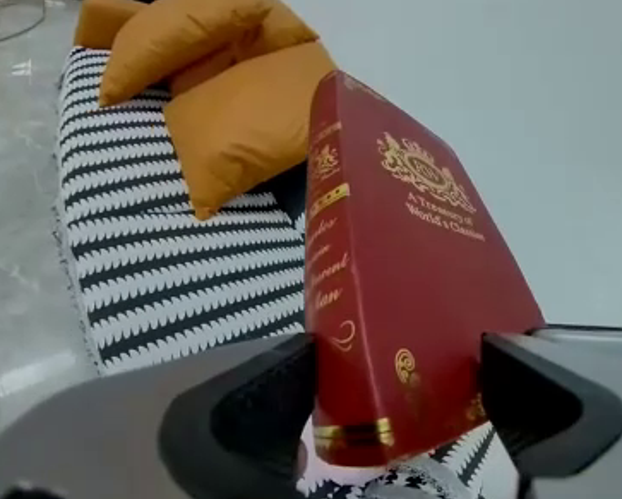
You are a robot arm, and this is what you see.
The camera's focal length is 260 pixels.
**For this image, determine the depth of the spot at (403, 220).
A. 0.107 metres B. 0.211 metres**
A

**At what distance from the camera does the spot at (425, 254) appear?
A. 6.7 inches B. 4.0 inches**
B

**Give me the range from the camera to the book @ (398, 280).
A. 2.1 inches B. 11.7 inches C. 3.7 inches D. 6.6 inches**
C

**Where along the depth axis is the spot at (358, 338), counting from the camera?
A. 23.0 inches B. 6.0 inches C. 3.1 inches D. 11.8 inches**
C

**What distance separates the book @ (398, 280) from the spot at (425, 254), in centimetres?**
2.0 centimetres

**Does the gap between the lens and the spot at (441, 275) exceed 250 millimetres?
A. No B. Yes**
A

